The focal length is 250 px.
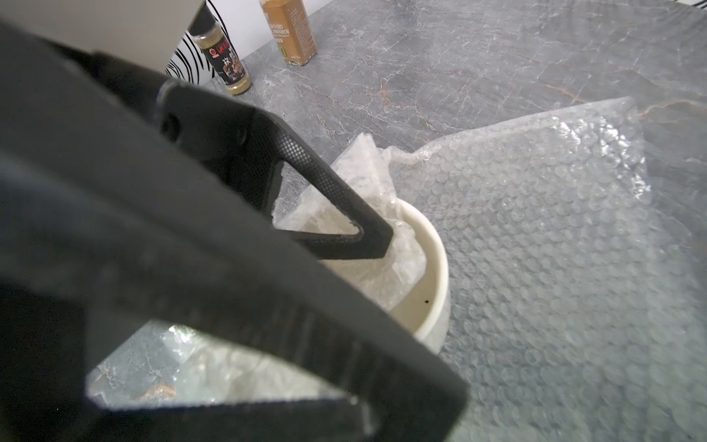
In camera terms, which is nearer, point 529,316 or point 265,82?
point 529,316

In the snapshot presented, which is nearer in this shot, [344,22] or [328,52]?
[328,52]

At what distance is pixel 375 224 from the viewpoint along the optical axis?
0.110m

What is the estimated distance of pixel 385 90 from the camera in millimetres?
308

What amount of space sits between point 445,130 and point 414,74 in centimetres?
9.7

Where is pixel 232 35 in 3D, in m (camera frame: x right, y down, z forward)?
(-0.213, -0.322, 0.462)

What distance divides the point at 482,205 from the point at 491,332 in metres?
0.094

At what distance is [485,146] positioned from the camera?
0.236 m

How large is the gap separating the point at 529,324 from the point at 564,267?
0.048 metres

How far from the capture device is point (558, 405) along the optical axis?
14.5 centimetres

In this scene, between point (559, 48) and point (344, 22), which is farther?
point (344, 22)

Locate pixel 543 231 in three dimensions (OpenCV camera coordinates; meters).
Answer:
(0.152, 0.008, 0.190)

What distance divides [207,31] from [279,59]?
111 millimetres

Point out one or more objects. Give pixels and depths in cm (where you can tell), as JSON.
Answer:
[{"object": "cream-white mug", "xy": [431, 275]}, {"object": "bubble wrap", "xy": [555, 229], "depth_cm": 18.9}]

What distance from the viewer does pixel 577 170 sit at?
0.204m

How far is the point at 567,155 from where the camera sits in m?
0.213

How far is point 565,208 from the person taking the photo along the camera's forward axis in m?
0.194

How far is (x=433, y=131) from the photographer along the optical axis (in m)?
0.259
